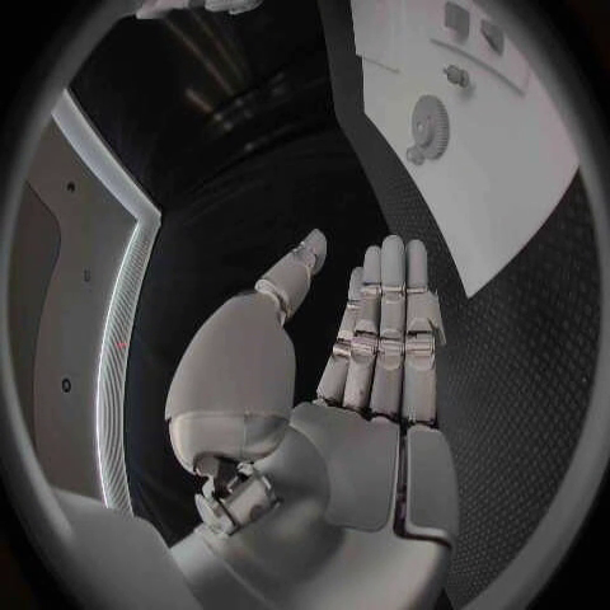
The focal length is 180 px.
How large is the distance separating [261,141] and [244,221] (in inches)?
26.55

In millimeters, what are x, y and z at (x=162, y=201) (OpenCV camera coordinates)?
(-1506, -859, 1303)

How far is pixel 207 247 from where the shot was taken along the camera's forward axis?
1171 mm

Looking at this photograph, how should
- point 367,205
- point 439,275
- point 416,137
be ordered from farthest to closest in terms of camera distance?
point 367,205
point 439,275
point 416,137

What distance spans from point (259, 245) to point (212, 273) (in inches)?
14.59

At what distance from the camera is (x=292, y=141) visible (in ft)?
4.35

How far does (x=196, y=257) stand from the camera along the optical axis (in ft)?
3.83

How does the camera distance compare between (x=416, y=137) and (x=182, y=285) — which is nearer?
(x=416, y=137)

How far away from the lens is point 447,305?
189 millimetres

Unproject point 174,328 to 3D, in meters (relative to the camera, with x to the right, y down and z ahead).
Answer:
(-0.955, 0.135, 1.035)

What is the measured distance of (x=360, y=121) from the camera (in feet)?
0.93

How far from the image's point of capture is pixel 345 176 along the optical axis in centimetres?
112.6

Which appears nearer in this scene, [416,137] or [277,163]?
[416,137]

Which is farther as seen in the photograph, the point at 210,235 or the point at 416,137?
the point at 210,235

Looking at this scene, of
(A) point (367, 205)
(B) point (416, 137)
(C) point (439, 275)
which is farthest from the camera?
(A) point (367, 205)

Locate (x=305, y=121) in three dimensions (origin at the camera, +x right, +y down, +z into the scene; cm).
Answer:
(-1.7, -126.1, 117.8)

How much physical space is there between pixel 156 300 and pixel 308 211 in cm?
136.0

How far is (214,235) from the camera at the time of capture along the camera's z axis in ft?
3.90

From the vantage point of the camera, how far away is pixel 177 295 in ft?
3.64

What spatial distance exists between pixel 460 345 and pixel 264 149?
1.74 meters

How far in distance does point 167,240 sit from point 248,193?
91.1 centimetres

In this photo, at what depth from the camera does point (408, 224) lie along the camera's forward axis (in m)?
0.24

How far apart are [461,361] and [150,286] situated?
6.416ft
